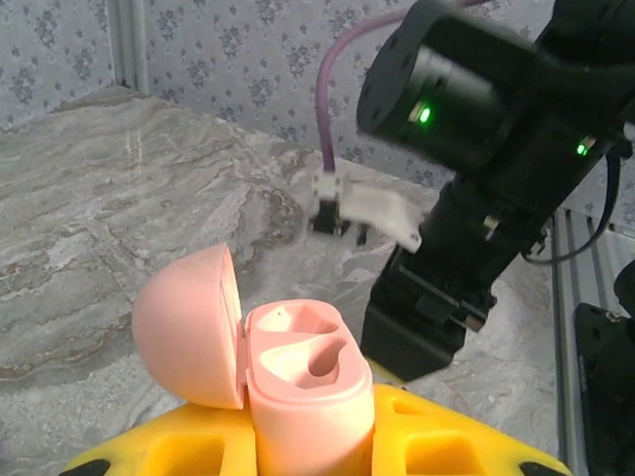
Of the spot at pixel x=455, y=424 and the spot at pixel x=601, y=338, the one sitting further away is the spot at pixel x=601, y=338.
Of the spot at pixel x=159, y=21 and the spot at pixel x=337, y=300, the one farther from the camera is the spot at pixel x=159, y=21.
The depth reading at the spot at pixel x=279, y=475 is 68 millimetres.
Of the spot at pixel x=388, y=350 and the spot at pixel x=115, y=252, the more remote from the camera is the spot at pixel x=115, y=252.
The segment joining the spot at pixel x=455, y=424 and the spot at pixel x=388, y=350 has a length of 196 millimetres.
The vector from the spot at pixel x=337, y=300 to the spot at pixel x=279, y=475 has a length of 391 millimetres.
